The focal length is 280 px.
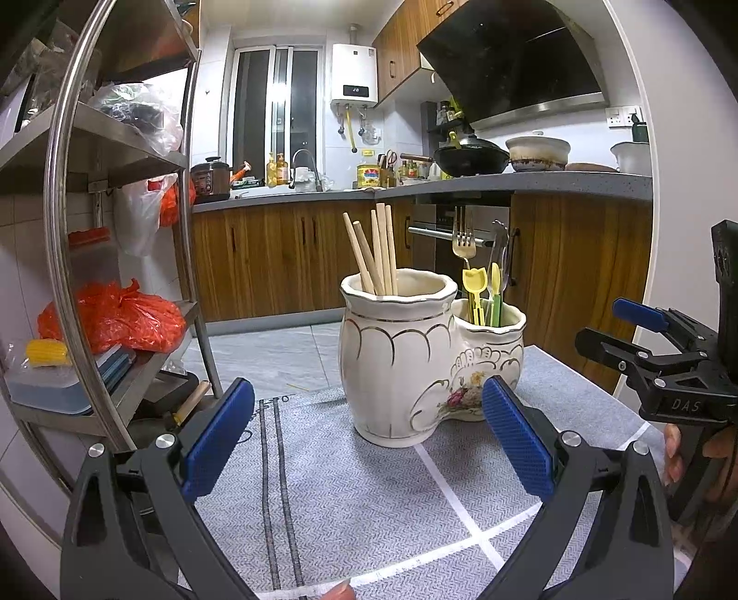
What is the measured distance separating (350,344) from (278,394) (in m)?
0.99

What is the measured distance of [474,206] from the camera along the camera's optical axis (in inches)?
31.02

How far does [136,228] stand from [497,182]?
1106 mm

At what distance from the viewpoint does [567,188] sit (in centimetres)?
43.2

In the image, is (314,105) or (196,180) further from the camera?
(314,105)

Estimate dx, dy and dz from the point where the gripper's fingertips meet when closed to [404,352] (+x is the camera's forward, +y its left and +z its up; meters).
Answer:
(0.048, -0.025, 0.003)

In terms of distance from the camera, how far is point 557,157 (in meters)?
0.68

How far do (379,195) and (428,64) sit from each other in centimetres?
86.6

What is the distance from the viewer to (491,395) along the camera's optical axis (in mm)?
95

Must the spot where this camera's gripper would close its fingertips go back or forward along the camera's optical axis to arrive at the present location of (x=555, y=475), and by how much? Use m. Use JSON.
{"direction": "back", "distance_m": 0.080}

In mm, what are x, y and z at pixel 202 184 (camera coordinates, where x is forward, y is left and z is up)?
(1354, 945, 689)

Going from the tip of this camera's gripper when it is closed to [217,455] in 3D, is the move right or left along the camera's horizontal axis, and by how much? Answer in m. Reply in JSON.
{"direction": "left", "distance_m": 0.048}

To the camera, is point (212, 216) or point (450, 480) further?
point (212, 216)

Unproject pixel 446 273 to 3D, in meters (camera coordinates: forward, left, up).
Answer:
(0.996, -0.295, 0.108)

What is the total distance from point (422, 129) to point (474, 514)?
2231mm

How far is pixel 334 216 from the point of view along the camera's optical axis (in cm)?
156.4

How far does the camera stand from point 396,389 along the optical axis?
0.18 metres

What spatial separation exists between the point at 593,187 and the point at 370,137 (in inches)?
76.98

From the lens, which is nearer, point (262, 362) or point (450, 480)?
point (450, 480)

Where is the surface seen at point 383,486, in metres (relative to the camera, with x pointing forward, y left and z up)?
(0.177, -0.013, -0.135)

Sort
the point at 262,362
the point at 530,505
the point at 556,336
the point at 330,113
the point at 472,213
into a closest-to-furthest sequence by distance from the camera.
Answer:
1. the point at 530,505
2. the point at 556,336
3. the point at 472,213
4. the point at 262,362
5. the point at 330,113

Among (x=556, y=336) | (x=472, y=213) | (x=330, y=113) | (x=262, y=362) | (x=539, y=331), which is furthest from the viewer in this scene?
(x=330, y=113)

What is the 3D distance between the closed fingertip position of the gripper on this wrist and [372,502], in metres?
0.11

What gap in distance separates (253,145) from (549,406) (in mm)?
2368

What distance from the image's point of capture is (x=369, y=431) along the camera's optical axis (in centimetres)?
21.8

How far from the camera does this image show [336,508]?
157mm

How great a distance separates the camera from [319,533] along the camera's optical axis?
0.447 ft
